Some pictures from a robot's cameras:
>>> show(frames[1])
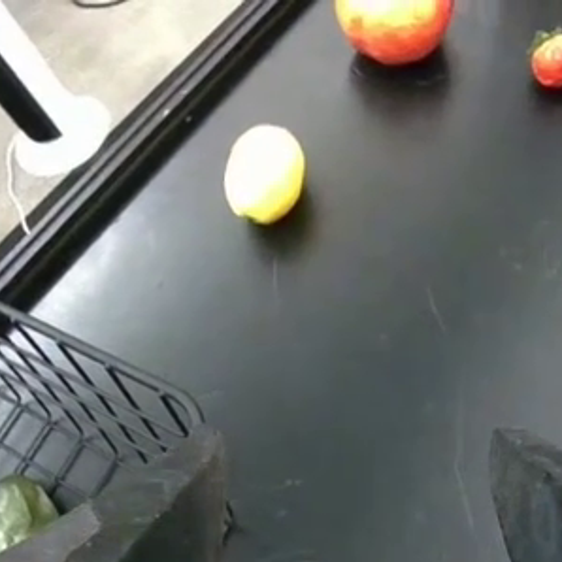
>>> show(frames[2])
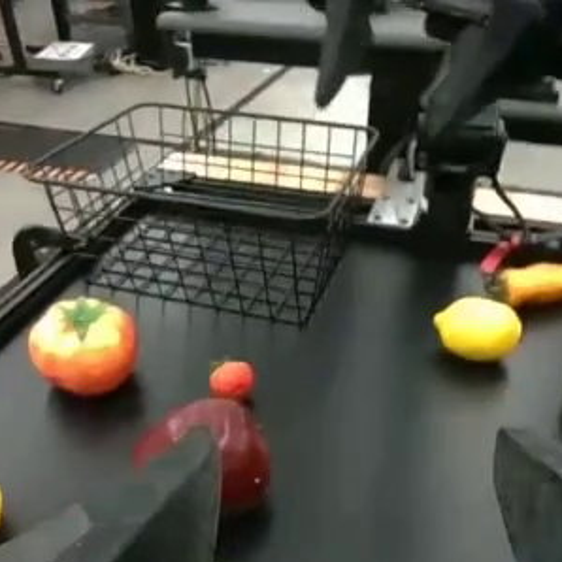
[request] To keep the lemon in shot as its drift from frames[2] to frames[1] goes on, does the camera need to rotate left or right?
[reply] left
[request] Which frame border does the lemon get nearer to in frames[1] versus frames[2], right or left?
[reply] left
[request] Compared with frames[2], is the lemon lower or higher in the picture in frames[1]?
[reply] higher
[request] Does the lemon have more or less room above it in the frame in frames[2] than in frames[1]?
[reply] more
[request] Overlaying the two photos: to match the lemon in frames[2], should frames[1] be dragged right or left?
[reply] right
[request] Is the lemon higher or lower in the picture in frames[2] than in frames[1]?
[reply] lower
